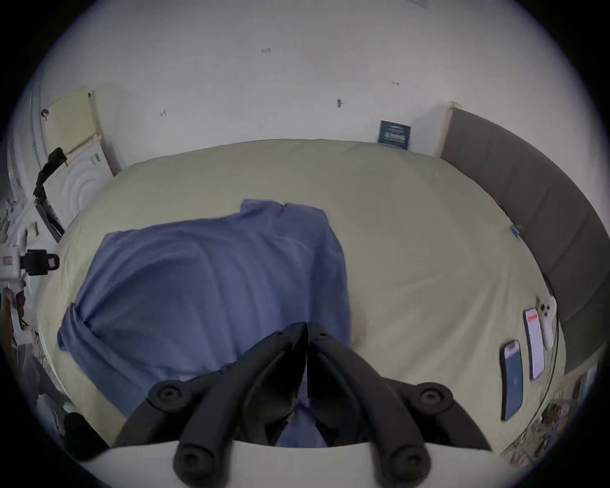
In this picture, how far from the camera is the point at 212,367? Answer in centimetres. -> 16.0 cm
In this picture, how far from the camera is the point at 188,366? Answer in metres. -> 0.156 m
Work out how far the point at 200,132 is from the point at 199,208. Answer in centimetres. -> 72.5 cm
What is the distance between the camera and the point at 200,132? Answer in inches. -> 29.6 in
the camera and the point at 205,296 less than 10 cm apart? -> no
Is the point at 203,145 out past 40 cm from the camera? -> yes
